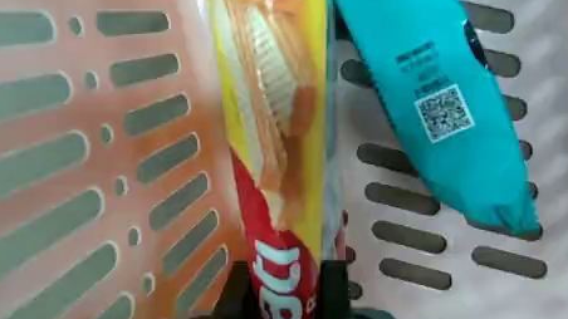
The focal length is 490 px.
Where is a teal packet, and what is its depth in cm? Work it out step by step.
Position in the image: (426, 103)
Edge pixels: (374, 81), (475, 34)
Size in the image = sqrt((475 - 374)^2 + (81 - 34)^2) = 111 px
Physical size ≈ 3.5 cm
Depth = focal length * physical size / size in the image = 490 * 3.5 / 111 = 15.5 cm
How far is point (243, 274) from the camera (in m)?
0.144
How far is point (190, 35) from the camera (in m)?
0.206
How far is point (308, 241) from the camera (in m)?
0.118
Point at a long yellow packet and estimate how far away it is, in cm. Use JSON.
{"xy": [263, 58], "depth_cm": 10.0}
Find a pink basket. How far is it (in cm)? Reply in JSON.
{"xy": [29, 122], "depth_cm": 11.9}
